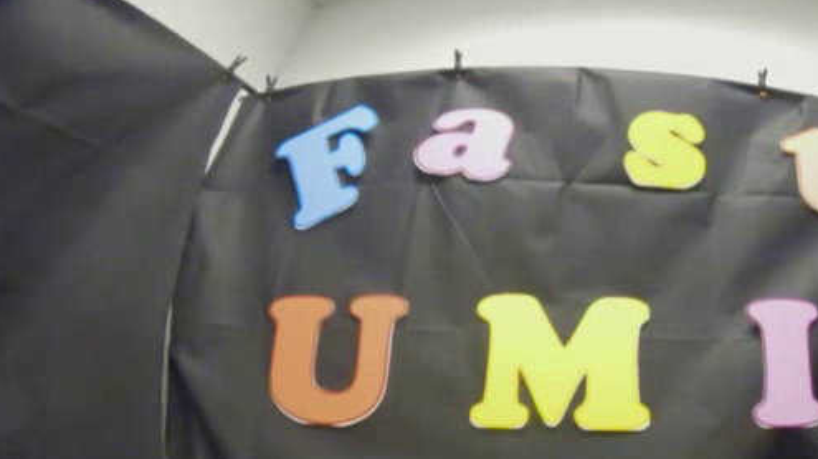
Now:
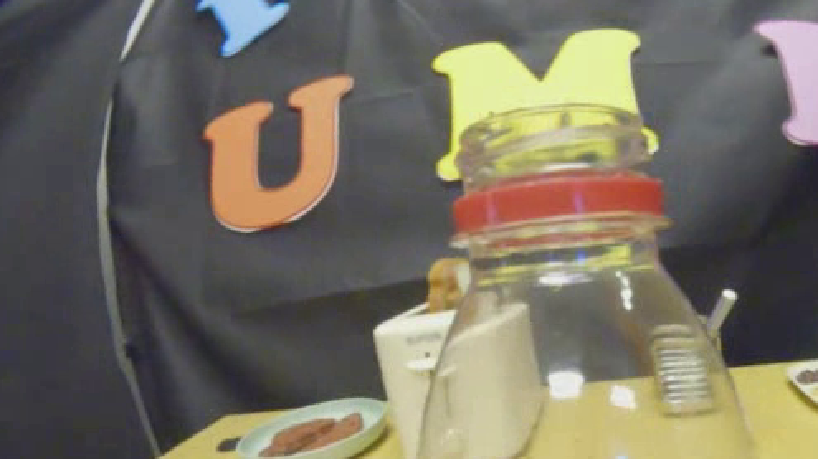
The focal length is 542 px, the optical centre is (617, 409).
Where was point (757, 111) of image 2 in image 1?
[735, 393]
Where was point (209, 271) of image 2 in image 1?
[259, 444]
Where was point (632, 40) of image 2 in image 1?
[643, 312]
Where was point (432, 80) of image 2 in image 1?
[474, 324]
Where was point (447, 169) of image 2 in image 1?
[478, 417]
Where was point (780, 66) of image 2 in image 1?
[761, 349]
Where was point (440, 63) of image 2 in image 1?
[483, 308]
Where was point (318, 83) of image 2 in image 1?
[377, 297]
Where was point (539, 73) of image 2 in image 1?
[563, 338]
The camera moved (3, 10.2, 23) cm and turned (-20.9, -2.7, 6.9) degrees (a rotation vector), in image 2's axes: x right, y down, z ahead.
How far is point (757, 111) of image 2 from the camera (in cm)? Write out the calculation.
Match in image 1: (735, 393)
Lens distortion: too large to triangulate
Depth by eye ≈ 69.2 cm
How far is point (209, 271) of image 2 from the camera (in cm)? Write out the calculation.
Match in image 1: (259, 444)
Lens distortion: too large to triangulate
Depth by eye ≈ 77.0 cm
